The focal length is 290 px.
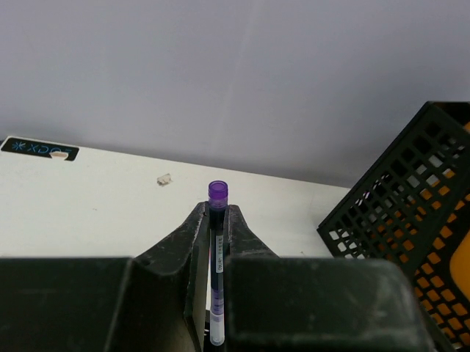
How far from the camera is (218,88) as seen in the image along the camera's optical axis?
45.0cm

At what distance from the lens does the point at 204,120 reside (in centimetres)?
49.5

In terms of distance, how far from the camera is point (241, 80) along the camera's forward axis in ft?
1.451

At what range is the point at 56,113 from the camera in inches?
18.16

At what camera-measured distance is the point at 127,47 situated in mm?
393

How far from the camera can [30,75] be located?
0.411m

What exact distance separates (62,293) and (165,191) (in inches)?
18.43

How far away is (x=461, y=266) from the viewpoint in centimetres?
39.0

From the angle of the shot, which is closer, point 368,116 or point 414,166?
point 414,166

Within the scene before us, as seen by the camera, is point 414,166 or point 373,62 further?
point 373,62

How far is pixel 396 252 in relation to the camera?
0.383 m

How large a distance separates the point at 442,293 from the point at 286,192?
0.285 metres

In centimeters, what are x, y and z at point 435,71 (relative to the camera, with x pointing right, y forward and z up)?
(32.0, 44.4, 16.7)

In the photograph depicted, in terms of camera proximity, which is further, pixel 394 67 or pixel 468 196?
pixel 394 67

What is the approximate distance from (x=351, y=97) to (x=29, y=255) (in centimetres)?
52.8

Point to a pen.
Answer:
(217, 194)

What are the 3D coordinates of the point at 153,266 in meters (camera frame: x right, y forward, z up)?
(-0.019, 0.072, -0.022)

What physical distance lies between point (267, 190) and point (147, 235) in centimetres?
24.0
